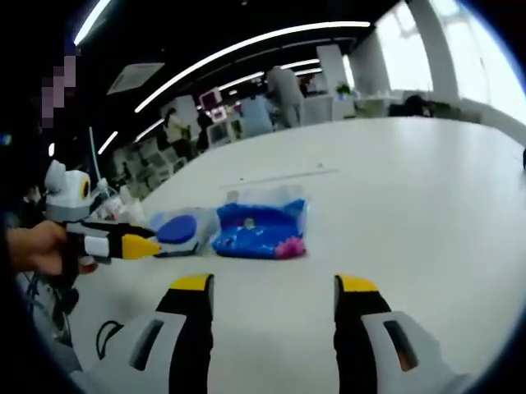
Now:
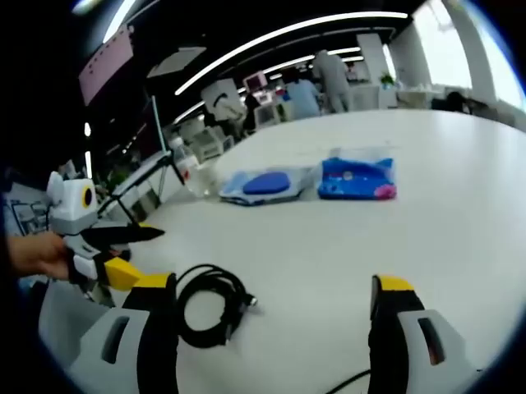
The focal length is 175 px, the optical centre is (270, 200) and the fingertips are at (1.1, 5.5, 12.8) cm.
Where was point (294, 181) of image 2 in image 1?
[199, 229]
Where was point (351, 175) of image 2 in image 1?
[253, 223]
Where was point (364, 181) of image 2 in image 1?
[265, 234]
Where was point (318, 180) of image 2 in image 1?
[217, 231]
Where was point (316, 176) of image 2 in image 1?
[217, 225]
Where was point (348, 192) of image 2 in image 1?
[246, 248]
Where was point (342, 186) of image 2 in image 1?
[239, 240]
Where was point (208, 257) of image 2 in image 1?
[113, 313]
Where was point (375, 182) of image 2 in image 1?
[280, 233]
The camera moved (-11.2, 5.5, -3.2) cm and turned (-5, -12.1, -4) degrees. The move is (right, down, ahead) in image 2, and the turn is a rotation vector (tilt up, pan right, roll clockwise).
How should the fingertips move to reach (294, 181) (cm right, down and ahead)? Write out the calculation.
In image 1: (199, 229)
Lens distortion: too large to triangulate
Estimated depth ~ 33.6 cm
Right of the camera = (x - centre x) * depth / focal length = (294 - 270) * 33.6 / 175 = 4.6 cm
Down from the camera = (y - centre y) * depth / focal length = (181 - 200) * 33.6 / 175 = -3.6 cm
From the fingertips = (right, down, depth) - fingertips = (4.6, -3.6, 33.6) - (1.1, 5.5, 12.8) = (3.5, -9.1, 20.8) cm
Would the fingertips close on that exact spot? no
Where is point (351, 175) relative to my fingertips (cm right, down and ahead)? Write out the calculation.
In image 1: (253, 223)
Lens distortion: too large to triangulate
Estimated depth ~ 27.6 cm
Right of the camera ~ 13.9 cm
Down from the camera ~ -4.3 cm
From the fingertips = (right, down, depth) - fingertips = (13.9, -4.3, 27.6) - (1.1, 5.5, 12.8) = (12.8, -9.8, 14.8) cm
Would the fingertips close on that exact spot? no
